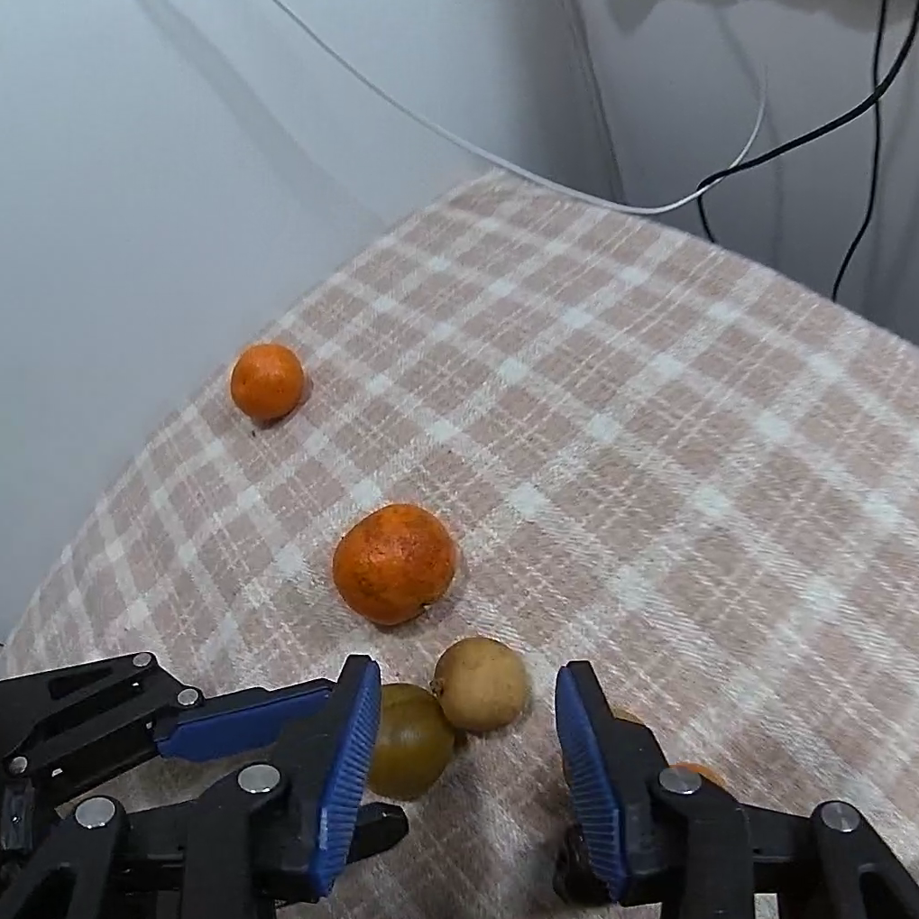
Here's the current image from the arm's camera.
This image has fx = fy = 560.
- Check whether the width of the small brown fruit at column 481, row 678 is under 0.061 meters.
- Yes
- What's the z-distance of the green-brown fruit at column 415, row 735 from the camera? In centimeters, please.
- Roughly 14.3 centimeters
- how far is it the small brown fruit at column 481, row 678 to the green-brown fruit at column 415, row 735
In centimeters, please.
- Roughly 2.4 centimeters
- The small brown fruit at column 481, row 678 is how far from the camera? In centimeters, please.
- Roughly 14.5 centimeters
